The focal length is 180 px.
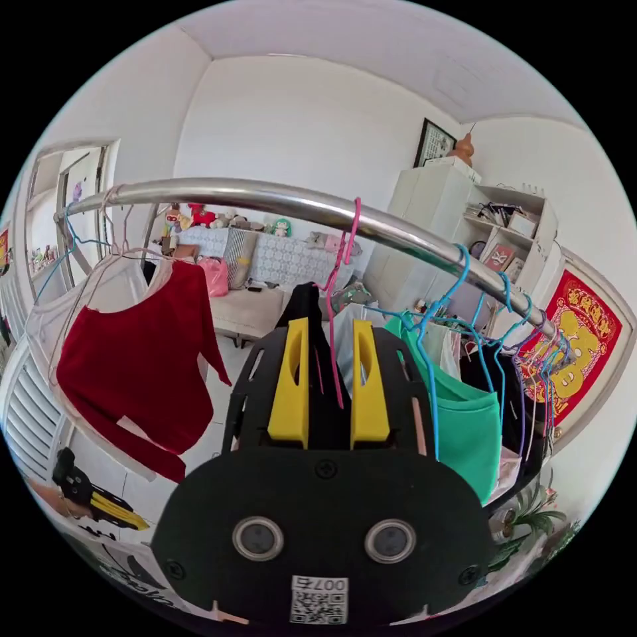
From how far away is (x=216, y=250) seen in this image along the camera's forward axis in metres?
1.844

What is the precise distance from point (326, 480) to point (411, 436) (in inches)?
1.36

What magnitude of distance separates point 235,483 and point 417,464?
0.054m

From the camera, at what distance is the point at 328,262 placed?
6.546 ft

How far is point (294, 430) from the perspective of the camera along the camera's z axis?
60 mm

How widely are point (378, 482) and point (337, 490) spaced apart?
12mm

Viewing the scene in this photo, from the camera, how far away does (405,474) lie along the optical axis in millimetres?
40

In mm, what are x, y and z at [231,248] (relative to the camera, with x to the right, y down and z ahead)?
(-918, -803, 1758)

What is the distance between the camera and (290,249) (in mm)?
1902

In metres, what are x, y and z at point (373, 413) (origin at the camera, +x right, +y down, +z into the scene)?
(0.021, 0.034, 0.063)

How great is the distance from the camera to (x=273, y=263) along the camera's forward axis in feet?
6.368

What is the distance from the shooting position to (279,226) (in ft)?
6.286

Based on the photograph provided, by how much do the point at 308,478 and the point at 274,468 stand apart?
0.034 feet

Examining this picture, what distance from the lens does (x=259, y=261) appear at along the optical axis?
6.274ft

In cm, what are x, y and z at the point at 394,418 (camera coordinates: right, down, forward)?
(2.9, 3.5, 6.1)

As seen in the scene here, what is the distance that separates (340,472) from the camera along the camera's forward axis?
1.67 inches

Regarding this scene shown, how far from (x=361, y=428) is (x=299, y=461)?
25 mm
